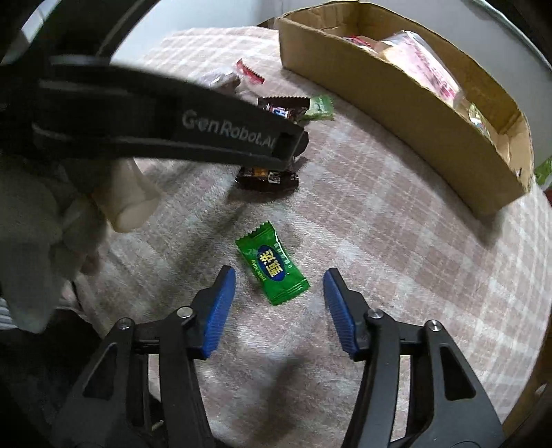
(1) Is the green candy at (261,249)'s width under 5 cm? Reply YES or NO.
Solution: YES
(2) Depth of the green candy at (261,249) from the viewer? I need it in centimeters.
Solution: roughly 12.4 cm
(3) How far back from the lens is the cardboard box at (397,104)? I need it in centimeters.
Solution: roughly 12.1 cm
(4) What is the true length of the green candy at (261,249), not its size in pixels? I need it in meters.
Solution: roughly 0.046 m
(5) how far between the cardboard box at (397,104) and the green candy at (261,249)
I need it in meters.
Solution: roughly 0.141 m
